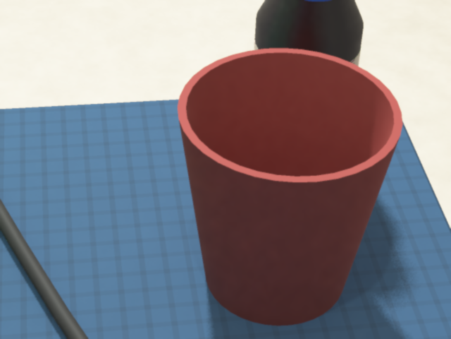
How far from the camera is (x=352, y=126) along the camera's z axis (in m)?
0.420

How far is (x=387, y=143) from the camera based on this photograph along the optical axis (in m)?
0.377

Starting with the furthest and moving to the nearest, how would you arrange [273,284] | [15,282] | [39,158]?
[39,158] > [15,282] > [273,284]

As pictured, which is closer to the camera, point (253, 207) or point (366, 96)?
point (253, 207)

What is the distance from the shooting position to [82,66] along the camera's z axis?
2.031m

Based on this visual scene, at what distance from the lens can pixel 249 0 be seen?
2239 millimetres

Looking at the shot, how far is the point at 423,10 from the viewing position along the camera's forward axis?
2.233 m

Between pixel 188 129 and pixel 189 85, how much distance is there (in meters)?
0.026

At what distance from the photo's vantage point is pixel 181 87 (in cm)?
199.3

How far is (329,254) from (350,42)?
0.324 ft

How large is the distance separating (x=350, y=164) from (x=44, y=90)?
1.595 meters

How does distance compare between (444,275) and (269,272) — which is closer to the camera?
(269,272)

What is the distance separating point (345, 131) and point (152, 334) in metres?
0.107

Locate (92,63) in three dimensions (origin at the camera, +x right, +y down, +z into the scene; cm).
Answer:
(-24.6, -19.5, 204.0)

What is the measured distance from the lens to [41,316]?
0.419 meters

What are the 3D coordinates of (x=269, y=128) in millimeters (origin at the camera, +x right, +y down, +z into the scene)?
(17, -16, 435)

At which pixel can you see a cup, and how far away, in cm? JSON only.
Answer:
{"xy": [281, 220], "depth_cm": 37.4}

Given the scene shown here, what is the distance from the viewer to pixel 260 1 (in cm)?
223.6
